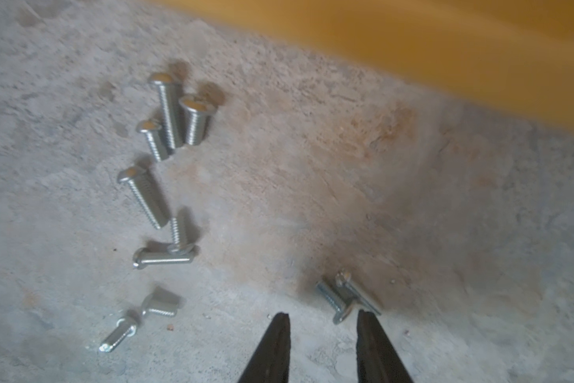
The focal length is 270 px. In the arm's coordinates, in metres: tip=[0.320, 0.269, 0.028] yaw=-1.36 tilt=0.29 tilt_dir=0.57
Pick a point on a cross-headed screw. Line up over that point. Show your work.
Cross-headed screw: pixel (149, 126)
Where the gripper would land: (328, 303)
Error right in the image ~ -0.063 m
Error up in the image ~ 0.065 m
Image right, in the arm's axes = (cos(yaw), sin(yaw)) = (cos(-1.36), sin(-1.36)) = (0.209, -0.978)
Image up, in the arm's axes = (-sin(yaw), cos(yaw)) = (0.978, 0.209)
Move = error right * image right + error up * image up = -0.063 * (0.209, -0.978) + 0.065 * (0.978, 0.209) = (0.050, 0.075) m
Goal = tip + move = (0.320, 0.269) + (0.050, 0.075) = (0.370, 0.344) m
Distance to move = sqrt(0.050**2 + 0.075**2) = 0.090 m
Already lined up (within 0.02 m)? 0.090 >= 0.02, so no
